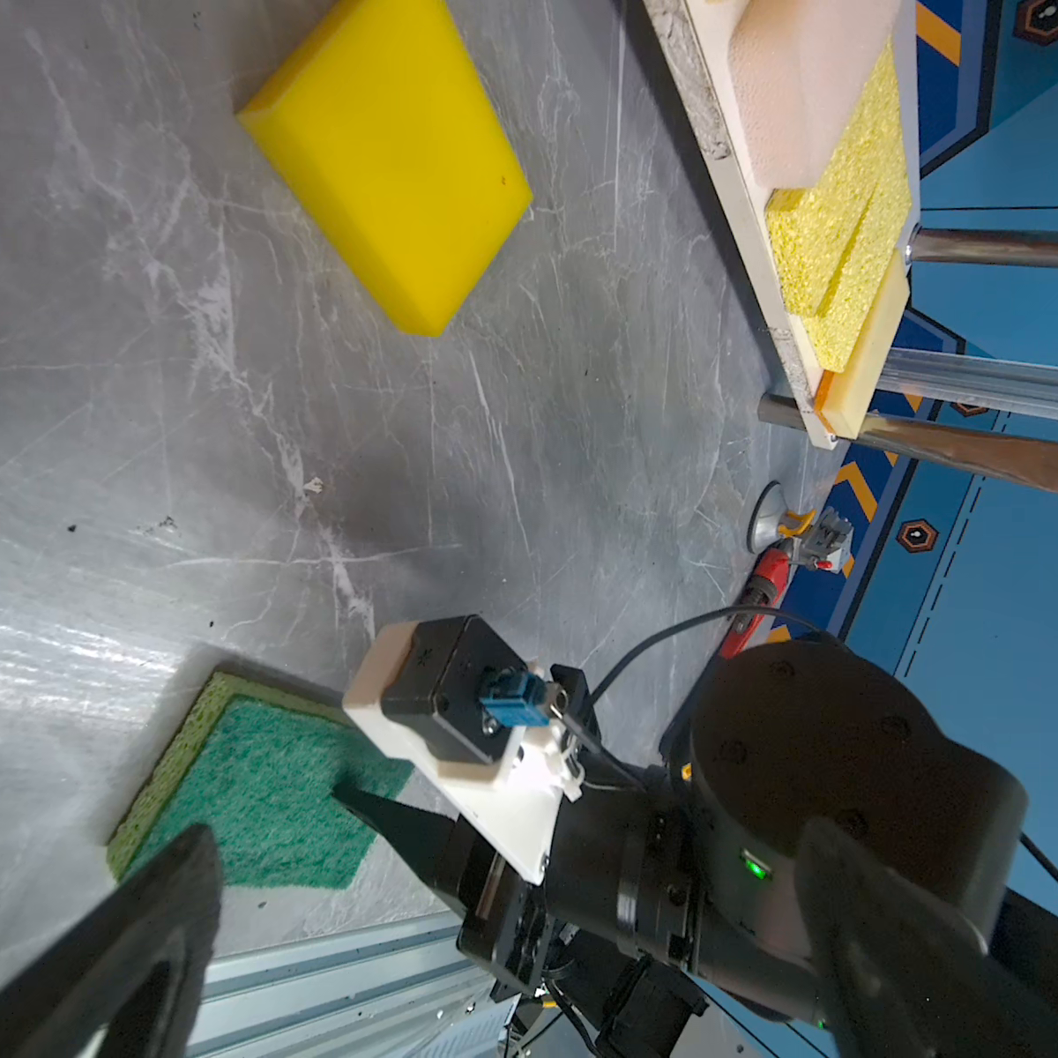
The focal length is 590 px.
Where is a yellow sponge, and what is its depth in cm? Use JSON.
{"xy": [376, 126], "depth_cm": 18.4}
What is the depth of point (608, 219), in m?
0.315
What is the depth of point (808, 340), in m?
0.394
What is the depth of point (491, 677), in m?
0.180
